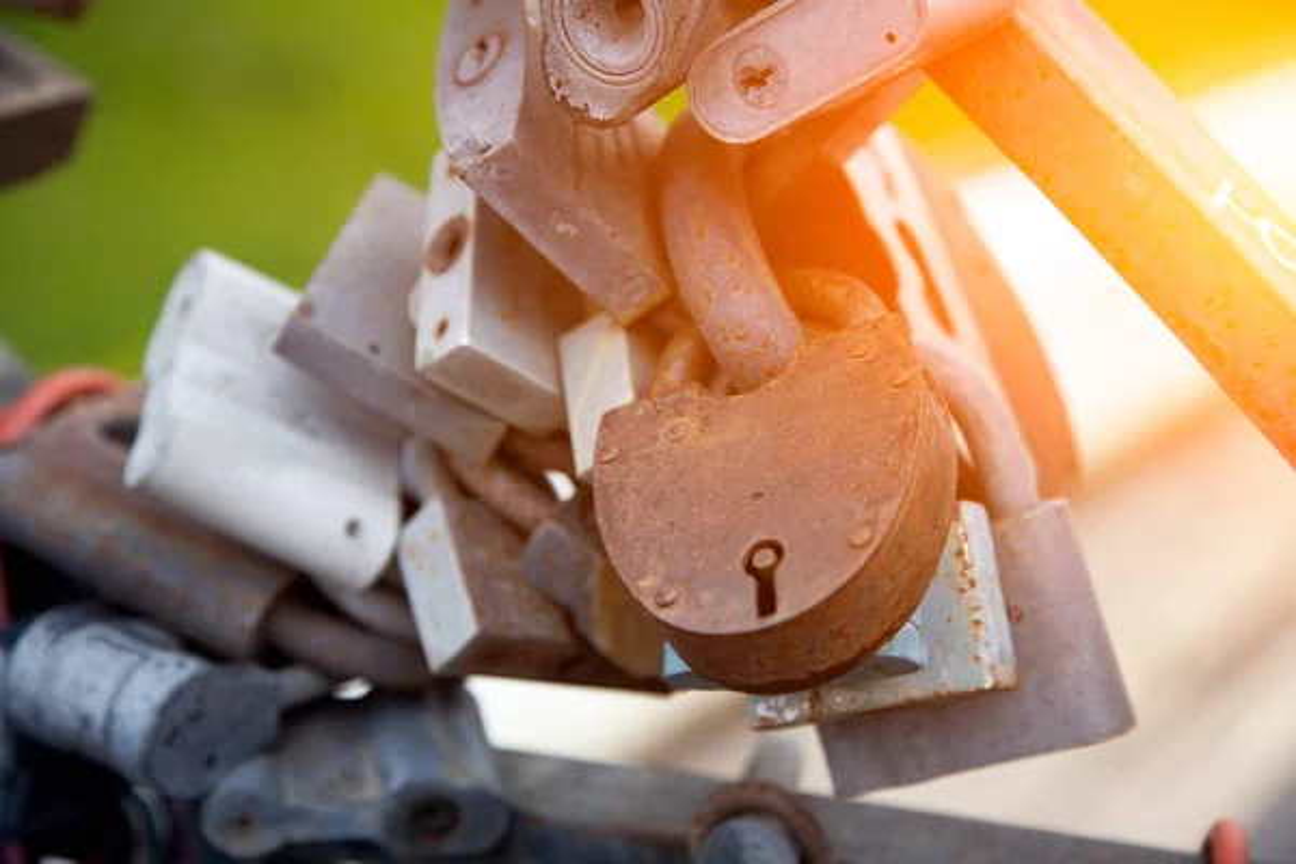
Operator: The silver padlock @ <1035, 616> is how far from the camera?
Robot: 45 centimeters
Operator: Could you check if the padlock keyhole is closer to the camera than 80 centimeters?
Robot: Yes
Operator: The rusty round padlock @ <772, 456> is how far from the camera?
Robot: 40 centimeters
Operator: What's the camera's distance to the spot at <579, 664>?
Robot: 52 centimeters
